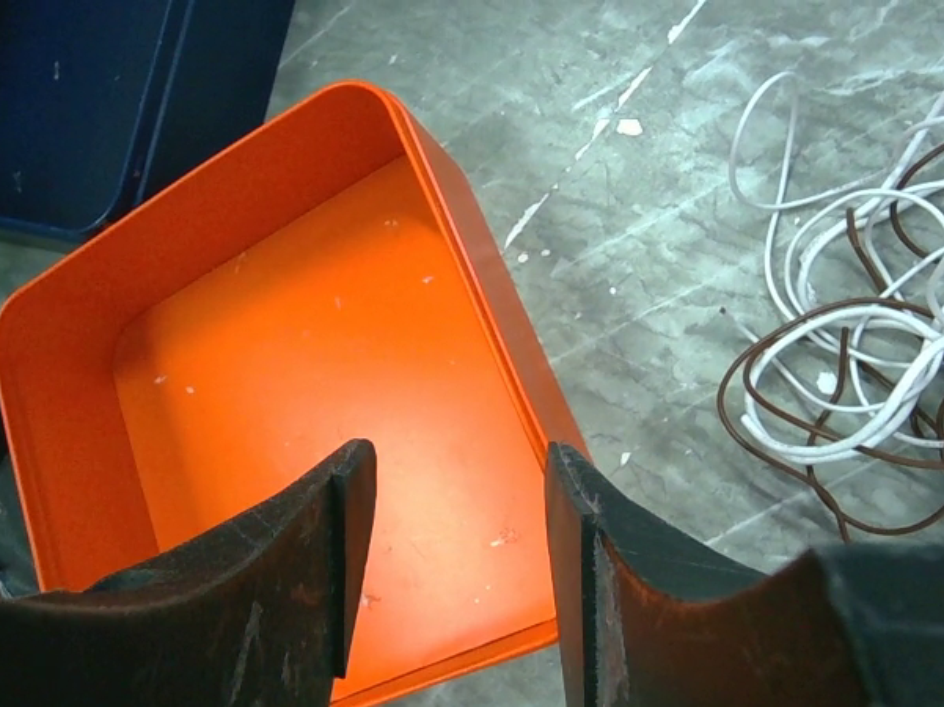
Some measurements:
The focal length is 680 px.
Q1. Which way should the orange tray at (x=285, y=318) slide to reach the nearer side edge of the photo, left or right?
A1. left

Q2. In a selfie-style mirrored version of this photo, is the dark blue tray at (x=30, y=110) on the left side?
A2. no

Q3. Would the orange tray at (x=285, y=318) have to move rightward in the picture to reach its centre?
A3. yes

